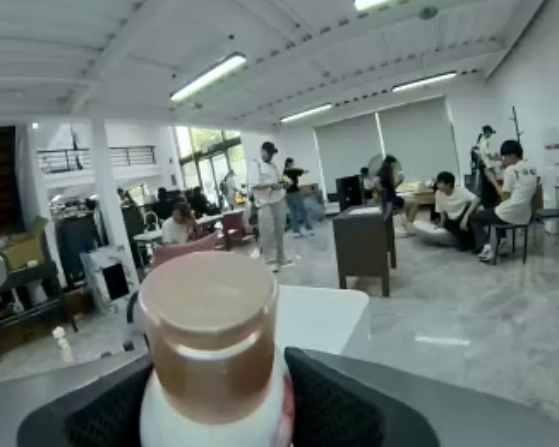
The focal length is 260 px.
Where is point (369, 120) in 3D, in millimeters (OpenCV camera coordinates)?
(1972, -2184, 5388)

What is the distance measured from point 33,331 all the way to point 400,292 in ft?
13.71

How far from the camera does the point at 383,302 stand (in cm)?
226.7

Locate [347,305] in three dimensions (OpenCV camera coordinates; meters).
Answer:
(0.345, 0.407, 1.275)

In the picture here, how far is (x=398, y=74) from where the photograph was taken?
412.3 centimetres

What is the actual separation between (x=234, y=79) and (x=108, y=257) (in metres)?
3.09

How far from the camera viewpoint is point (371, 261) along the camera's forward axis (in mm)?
2359

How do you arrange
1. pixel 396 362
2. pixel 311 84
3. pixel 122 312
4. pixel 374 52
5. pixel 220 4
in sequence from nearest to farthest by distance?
1. pixel 396 362
2. pixel 220 4
3. pixel 122 312
4. pixel 374 52
5. pixel 311 84

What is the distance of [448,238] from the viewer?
318.1cm

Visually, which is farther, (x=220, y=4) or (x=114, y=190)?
(x=114, y=190)

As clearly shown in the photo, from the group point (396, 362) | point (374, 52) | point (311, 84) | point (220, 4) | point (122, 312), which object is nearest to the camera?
point (396, 362)

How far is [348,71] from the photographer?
13.995 feet

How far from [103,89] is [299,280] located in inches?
141.79

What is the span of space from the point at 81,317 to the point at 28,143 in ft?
8.13

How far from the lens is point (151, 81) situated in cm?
302.0

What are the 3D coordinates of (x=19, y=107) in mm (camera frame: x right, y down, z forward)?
(-3139, -1514, 2078)

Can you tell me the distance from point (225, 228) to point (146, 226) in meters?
1.90

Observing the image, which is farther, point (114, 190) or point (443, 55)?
point (443, 55)

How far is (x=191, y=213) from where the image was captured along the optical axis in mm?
3101

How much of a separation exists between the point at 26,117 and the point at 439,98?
7095mm

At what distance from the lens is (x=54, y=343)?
2019 millimetres

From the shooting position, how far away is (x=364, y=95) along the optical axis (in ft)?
16.70

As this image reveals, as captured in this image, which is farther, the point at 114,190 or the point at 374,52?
the point at 374,52
